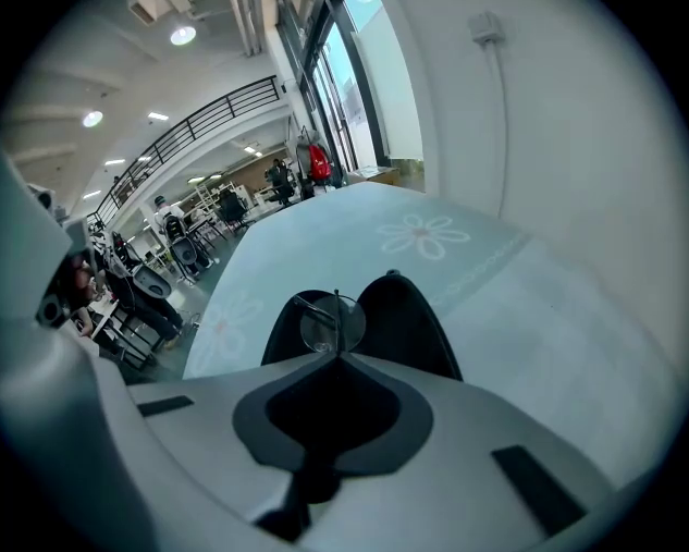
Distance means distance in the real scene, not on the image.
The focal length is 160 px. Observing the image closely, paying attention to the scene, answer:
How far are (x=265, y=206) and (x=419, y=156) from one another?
4817mm

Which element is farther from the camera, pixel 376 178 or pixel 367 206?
pixel 376 178

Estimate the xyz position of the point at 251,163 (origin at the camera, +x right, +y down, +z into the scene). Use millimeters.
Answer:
(-2732, -3315, 3872)

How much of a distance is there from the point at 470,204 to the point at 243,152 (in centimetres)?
564.6

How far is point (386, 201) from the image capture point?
0.429 metres

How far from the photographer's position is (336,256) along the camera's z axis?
282 mm

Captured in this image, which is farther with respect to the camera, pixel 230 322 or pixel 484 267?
pixel 230 322

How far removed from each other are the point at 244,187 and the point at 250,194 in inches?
11.25

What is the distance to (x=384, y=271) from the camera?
21.9cm

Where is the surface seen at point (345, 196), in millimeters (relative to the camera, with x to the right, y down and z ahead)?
(5, -308, 596)

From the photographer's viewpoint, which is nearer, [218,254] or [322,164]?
[322,164]

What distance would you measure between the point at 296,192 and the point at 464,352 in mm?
4772

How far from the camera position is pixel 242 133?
3168 millimetres

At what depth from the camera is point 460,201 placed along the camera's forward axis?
0.580m

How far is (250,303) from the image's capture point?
25.2 cm

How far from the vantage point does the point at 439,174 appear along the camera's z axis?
1.990 ft

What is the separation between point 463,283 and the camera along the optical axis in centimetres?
16.5
